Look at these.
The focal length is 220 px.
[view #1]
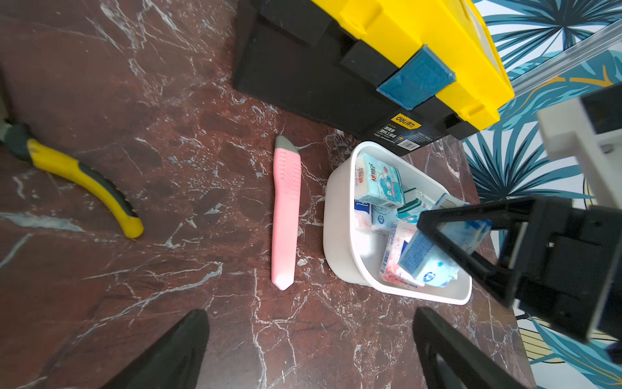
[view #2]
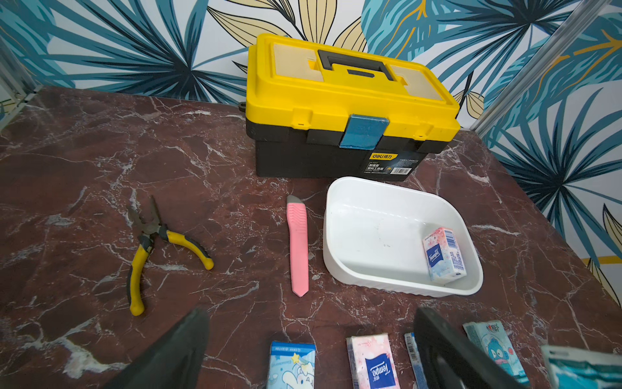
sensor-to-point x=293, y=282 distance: 31.4 cm
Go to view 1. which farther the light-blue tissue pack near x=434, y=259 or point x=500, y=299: the light-blue tissue pack near x=434, y=259
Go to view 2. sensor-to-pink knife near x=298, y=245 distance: 34.3 cm
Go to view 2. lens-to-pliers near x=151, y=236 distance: 30.6 cm
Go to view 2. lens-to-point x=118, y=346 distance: 24.1 cm
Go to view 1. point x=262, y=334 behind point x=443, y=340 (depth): 12.3 cm
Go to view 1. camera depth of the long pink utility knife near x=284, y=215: 23.3 cm
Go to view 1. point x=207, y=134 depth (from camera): 22.2 cm
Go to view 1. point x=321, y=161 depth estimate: 30.4 cm
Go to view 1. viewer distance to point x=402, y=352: 28.9 cm
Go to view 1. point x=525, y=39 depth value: 51.3 cm
